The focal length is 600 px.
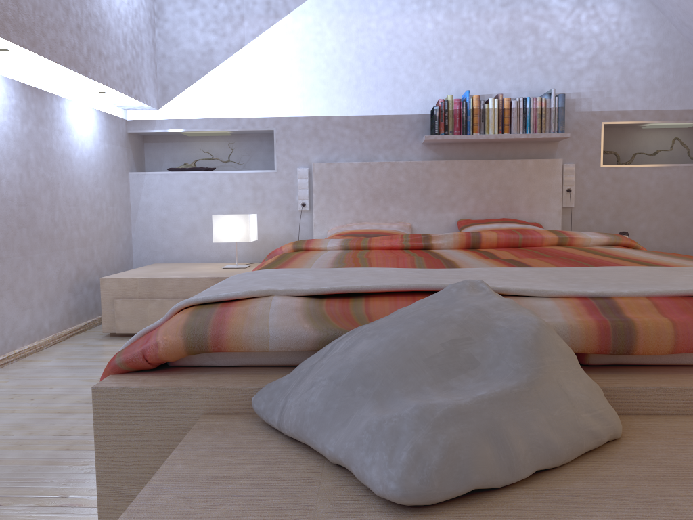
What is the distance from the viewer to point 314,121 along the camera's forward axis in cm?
407

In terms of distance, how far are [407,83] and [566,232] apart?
158 centimetres

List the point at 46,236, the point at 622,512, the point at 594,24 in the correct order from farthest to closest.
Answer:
1. the point at 594,24
2. the point at 46,236
3. the point at 622,512

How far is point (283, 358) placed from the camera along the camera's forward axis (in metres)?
1.26

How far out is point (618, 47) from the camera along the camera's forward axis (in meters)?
3.95

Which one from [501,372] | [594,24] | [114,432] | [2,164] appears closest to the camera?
[501,372]

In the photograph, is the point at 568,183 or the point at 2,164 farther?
the point at 568,183

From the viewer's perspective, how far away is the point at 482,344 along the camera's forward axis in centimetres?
100

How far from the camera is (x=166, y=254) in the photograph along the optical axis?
4.19 metres

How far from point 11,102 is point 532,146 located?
10.1ft

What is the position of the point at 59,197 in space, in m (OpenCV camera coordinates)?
(-1.54, -0.34, 3.22)

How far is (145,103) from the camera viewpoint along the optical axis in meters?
3.88

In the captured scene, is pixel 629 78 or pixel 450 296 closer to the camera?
pixel 450 296

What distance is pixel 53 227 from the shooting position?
10.4 feet

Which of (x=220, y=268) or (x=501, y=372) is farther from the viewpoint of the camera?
(x=220, y=268)

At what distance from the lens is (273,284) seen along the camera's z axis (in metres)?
1.38

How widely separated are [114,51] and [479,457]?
3.33 metres

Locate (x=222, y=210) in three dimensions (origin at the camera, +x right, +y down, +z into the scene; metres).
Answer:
(-0.85, -0.34, 4.15)

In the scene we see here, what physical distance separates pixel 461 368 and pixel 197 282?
249 centimetres

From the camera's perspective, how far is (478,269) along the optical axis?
174cm

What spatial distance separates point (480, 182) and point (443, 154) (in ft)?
1.05

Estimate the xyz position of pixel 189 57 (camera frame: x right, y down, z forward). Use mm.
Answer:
(-1063, -1375, 4071)

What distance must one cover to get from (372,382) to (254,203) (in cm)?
331
